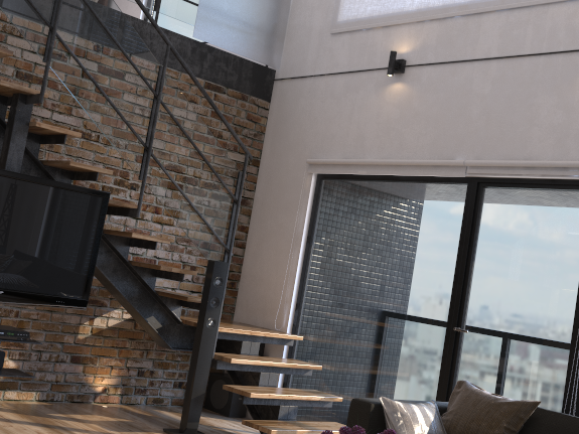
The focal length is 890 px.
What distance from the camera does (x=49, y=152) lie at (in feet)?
21.3

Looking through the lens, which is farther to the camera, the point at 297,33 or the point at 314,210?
the point at 297,33

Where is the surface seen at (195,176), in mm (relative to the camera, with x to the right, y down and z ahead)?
(-642, -277, 6163)

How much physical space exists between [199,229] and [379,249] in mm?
1367

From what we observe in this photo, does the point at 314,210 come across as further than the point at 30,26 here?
Yes

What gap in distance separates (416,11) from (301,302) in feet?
8.01

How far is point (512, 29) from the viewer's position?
19.6ft

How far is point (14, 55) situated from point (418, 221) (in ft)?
10.1

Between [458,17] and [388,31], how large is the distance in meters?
0.68

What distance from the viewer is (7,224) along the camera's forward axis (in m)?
5.33

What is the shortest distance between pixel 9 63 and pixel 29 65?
15 centimetres

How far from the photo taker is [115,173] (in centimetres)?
685

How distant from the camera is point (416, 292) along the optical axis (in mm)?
6305

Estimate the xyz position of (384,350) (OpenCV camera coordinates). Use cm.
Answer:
(68, 97, 644)

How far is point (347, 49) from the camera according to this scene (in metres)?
7.18

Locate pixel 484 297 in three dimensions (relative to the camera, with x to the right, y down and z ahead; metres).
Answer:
(1.30, 0.53, 5.88)

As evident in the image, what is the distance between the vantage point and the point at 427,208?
636 cm

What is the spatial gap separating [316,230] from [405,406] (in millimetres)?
2614

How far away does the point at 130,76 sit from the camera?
5.79 meters

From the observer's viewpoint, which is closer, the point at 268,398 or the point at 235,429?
the point at 268,398

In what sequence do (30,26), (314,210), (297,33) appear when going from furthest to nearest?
(297,33) → (314,210) → (30,26)

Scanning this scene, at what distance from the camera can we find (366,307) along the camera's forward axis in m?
6.64

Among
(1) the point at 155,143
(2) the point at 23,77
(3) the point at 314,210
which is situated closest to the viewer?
(1) the point at 155,143
